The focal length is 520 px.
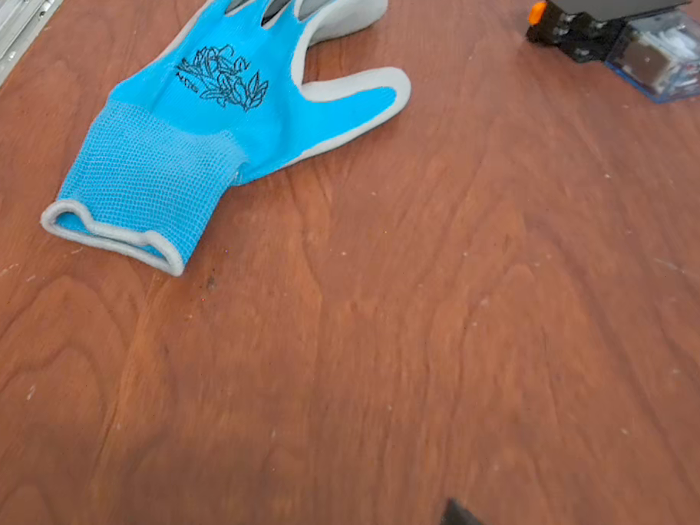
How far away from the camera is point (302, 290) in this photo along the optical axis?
20.3 cm

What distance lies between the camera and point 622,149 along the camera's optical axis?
0.276 m

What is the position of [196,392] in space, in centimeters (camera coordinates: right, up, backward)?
(-5.3, -4.2, -17.2)

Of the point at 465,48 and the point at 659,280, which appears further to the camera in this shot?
the point at 465,48

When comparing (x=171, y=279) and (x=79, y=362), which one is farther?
(x=171, y=279)

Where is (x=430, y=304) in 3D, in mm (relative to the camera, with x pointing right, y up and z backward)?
(26, -14, -210)

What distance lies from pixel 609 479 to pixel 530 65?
19.9 centimetres

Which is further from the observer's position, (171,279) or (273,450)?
(171,279)

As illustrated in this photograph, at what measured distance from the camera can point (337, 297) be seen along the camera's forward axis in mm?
204

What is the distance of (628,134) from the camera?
283mm

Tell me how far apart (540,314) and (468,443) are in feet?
0.188

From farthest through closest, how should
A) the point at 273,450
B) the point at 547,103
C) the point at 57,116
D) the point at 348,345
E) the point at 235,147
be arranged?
1. the point at 547,103
2. the point at 57,116
3. the point at 235,147
4. the point at 348,345
5. the point at 273,450

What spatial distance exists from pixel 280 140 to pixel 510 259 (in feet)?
0.332

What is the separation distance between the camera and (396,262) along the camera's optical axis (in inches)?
8.62

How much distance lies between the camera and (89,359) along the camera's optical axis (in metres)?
0.170

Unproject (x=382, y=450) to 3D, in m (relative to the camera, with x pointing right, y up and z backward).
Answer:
(0.007, -0.054, -0.175)

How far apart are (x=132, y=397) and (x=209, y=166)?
0.092m

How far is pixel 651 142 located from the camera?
28.2 cm

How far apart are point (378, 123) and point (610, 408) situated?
13.3 centimetres

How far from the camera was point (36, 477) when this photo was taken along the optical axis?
0.477 feet

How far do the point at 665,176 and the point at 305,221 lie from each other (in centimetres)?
15.4

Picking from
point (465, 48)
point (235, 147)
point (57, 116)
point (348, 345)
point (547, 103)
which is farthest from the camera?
point (465, 48)

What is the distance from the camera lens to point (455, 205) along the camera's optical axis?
0.241 m
